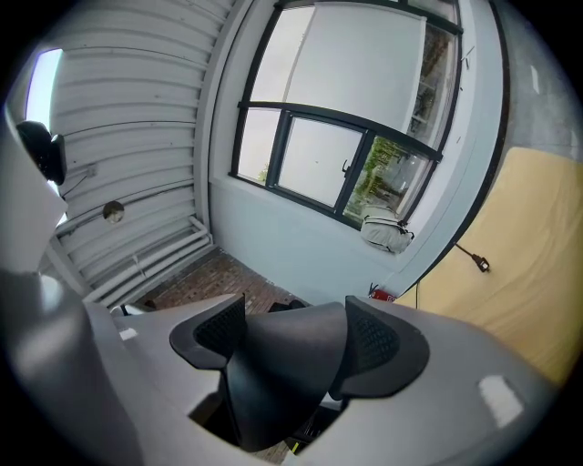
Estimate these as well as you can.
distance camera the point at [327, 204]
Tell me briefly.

The camera is 1.40 m from the point at [327, 204].

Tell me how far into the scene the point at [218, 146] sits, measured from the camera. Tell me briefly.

1.38 m from the camera.

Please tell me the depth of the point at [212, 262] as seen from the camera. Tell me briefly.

About 1.83 m.

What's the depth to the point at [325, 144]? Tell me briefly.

About 1.17 m from the camera.

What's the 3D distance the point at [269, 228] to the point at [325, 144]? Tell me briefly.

About 1.04 m.

